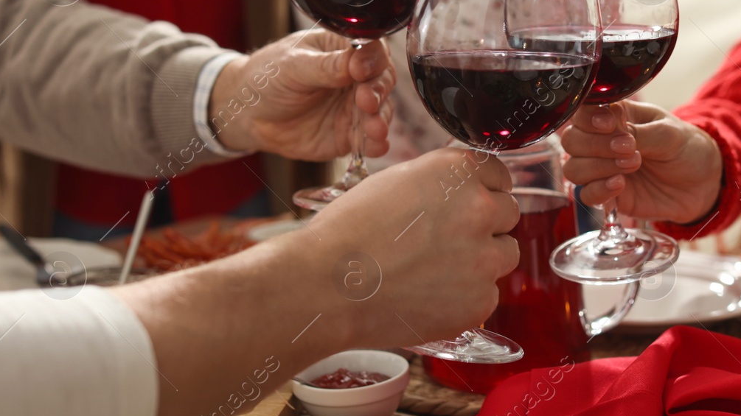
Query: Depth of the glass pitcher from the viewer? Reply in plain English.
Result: The glass pitcher sits 1.24 meters from the camera.
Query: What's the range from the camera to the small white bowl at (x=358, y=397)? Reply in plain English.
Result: The estimated depth of the small white bowl at (x=358, y=397) from the camera is 1.17 meters.
